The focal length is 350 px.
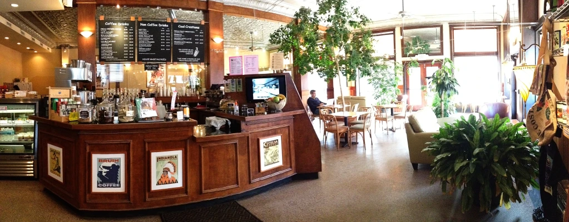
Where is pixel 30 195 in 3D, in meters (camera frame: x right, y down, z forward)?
(-3.20, 1.06, 4.45)

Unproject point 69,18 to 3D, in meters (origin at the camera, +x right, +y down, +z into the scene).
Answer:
(-5.49, -2.36, 9.02)

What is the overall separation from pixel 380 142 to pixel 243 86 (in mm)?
4093

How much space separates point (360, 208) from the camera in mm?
3723

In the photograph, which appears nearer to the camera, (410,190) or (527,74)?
(527,74)

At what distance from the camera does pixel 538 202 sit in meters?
3.65

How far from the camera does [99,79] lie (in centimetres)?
809

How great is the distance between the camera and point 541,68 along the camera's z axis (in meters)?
2.62

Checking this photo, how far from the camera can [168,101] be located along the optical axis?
7.67m

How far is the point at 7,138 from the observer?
17.8 ft

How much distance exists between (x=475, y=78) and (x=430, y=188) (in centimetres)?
1038

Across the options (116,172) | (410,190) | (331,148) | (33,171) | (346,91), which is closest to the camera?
(116,172)

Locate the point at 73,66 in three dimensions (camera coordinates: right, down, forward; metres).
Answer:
(-3.61, -0.77, 6.04)

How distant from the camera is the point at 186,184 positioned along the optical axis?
3.79 metres

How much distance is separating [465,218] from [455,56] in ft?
36.8

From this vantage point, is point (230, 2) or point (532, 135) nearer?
point (532, 135)

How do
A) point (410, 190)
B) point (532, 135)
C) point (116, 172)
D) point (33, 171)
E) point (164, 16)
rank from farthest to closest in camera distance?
point (164, 16)
point (33, 171)
point (410, 190)
point (116, 172)
point (532, 135)

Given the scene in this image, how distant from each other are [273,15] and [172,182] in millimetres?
6606

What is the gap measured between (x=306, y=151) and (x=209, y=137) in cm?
154

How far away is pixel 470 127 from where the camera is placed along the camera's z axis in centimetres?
349

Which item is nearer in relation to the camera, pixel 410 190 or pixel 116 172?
pixel 116 172

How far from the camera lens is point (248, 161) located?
4219 millimetres

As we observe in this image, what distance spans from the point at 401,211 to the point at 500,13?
11221 millimetres
